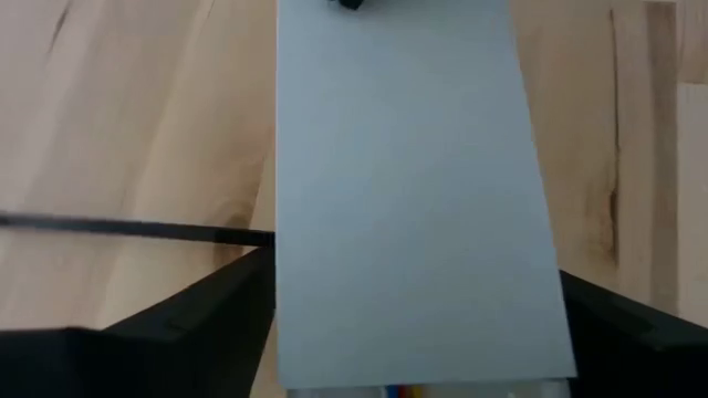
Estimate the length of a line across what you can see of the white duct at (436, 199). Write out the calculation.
Real size ≈ 5.5 cm
Edge pixels: (276, 199), (545, 199)
Size in pixels = 545 − 276 = 269 px
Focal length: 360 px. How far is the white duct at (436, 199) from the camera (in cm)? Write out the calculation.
Depth = focal length × real size ÷ size in pixels = 360 × 5.5 ÷ 269 = 7.4 cm
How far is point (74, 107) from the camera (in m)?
0.141
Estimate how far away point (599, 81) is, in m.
0.121
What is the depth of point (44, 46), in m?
0.149
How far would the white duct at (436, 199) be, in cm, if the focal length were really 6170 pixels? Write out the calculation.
Depth = focal length × real size ÷ size in pixels = 6170 × 5.5 ÷ 269 = 126.2 cm
